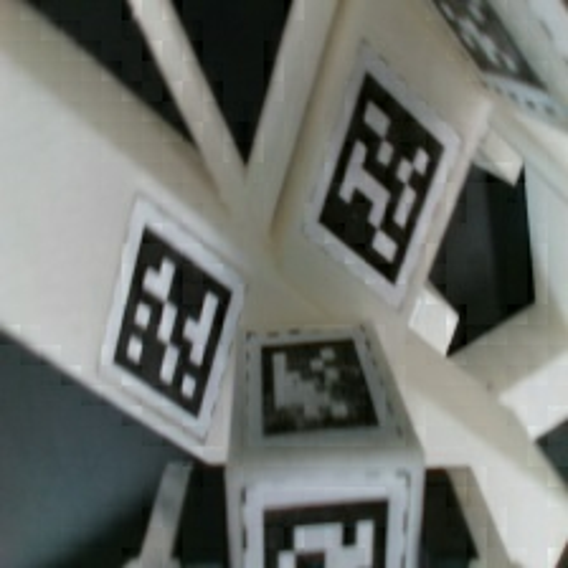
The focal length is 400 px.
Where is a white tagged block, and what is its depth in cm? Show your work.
Location: (325, 465)
Edges: (232, 447), (417, 447)
Apparent size = 417 - 232 = 185 px
Actual size ~ 2.8 cm
Depth = focal length * actual size / apparent size = 400 * 2.8 / 185 = 6.1 cm
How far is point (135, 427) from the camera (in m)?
0.205
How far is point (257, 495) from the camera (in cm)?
6.0
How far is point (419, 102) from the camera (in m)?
0.086
